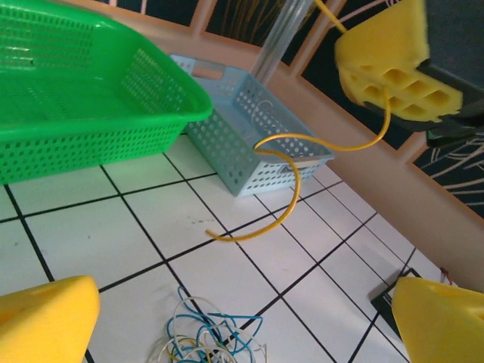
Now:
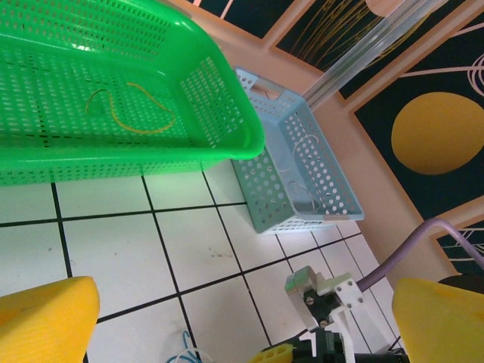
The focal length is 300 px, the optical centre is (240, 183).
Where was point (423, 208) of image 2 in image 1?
[390, 139]
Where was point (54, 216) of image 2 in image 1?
[15, 214]
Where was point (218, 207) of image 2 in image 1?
[188, 181]
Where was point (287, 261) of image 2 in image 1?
[273, 215]
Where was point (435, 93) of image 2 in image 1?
hidden
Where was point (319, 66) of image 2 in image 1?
[255, 42]
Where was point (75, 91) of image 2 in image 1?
[12, 106]
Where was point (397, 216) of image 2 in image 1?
[371, 155]
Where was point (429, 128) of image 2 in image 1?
hidden
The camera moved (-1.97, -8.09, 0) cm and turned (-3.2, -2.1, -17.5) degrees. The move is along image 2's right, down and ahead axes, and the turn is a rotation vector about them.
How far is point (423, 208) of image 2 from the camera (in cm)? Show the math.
In image 1: (390, 139)
Lens distortion: small
Without the rotation = (390, 139) rotated by (3.2, 2.1, 17.5) degrees = (414, 171)
Parallax in y = 171 - 208 = -37 px
Pixels from centre = 171 - 183 = -12 px
Depth = (focal length * move down - pixels from centre * move ahead) / parallax = (300 * (-8.09) - (-12) * 0) / (-37) = (-2427 - 0) / (-37) = -2427 / (-37) = 65.6 cm
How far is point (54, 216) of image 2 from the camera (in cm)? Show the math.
In image 1: (15, 214)
Lens distortion: small
Without the rotation = (15, 214) rotated by (3.2, 2.1, 17.5) degrees = (35, 131)
Parallax in y = 131 - 216 = -85 px
Pixels from centre = 131 - 183 = -52 px
Depth = (focal length * move down - pixels from centre * move ahead) / parallax = (300 * (-8.09) - (-52) * 0) / (-85) = (-2427 - 0) / (-85) = -2427 / (-85) = 28.6 cm
